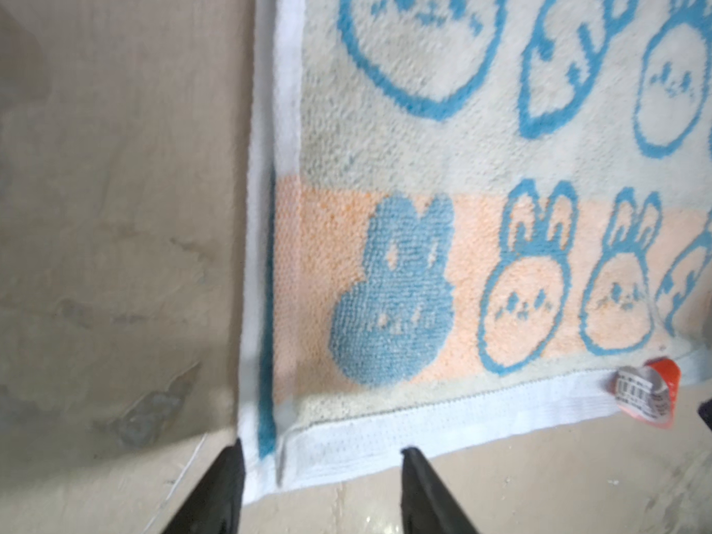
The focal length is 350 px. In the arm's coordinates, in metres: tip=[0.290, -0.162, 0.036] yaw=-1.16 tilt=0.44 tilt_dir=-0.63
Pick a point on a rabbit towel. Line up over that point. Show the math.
Rabbit towel: pixel (518, 135)
Spot straight below the gripper: (297, 426)
Error right in the picture ≈ 0.070 m
Error up in the picture ≈ 0.084 m
Picture right, in the arm's axes = (cos(yaw), sin(yaw)) = (cos(-1.16), sin(-1.16)) = (0.399, -0.917)
Picture up, in the arm's axes = (-sin(yaw), cos(yaw)) = (0.917, 0.399)
Move = error right × picture right + error up × picture up = 0.070 × (0.399, -0.917) + 0.084 × (0.917, 0.399) = (0.105, -0.031) m
Target = tip + move = (0.290, -0.162) + (0.105, -0.031) = (0.395, -0.193) m
Distance to move = √(0.105² + (-0.031)²) = 0.109 m
Lined up already (within 0.02 m)? 0.109 ≥ 0.02, so no
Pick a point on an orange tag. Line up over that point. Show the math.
Orange tag: pixel (646, 389)
Spot straight below the gripper: (297, 426)
Error right in the picture ≈ 0.156 m
Error up in the picture ≈ -0.012 m (as if seen from straight overhead; perspective puts the point's pixel above the landing spot)
Picture right, in the arm's axes = (cos(yaw), sin(yaw)) = (cos(-1.16), sin(-1.16)) = (0.399, -0.917)
Picture up, in the arm's axes = (-sin(yaw), cos(yaw)) = (0.917, 0.399)
Move = error right × picture right + error up × picture up = 0.156 × (0.399, -0.917) + (-0.012) × (0.917, 0.399) = (0.051, -0.148) m
Target = tip + move = (0.290, -0.162) + (0.051, -0.148) = (0.341, -0.310) m
Distance to move = √(0.051² + (-0.148)²) = 0.157 m
Lined up already (within 0.02 m)? 0.157 ≥ 0.02, so no
